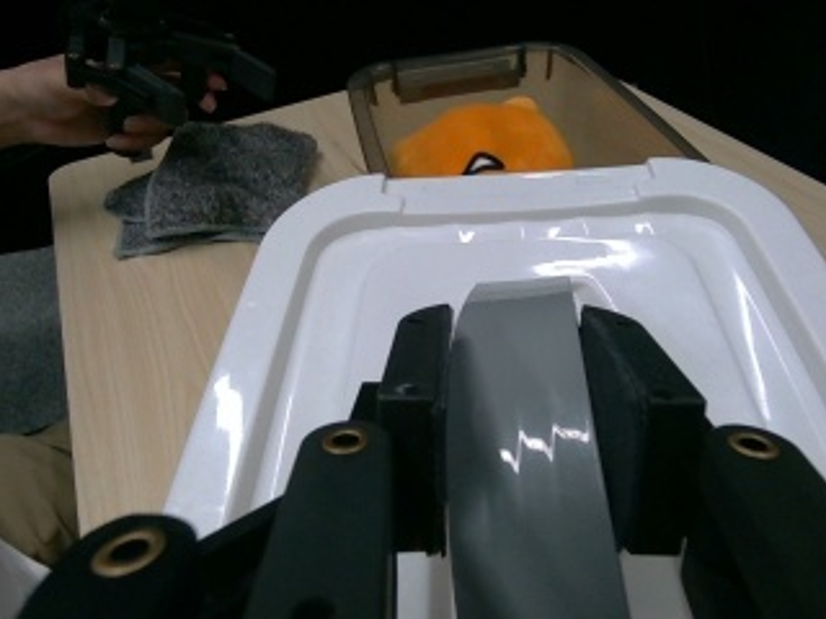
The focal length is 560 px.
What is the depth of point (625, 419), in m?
0.073
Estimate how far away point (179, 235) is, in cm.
45.3
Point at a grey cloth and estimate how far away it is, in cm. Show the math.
Position in the image: (228, 176)
Edges: (106, 197), (311, 172)
Size in the image = √((311 − 106)² + (197 − 172)²) = 207 px
Physical size ≈ 16.8 cm
Depth = focal length × physical size ÷ size in the image = 560 × 16.8 ÷ 207 = 45.4 cm
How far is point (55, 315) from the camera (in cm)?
137.5
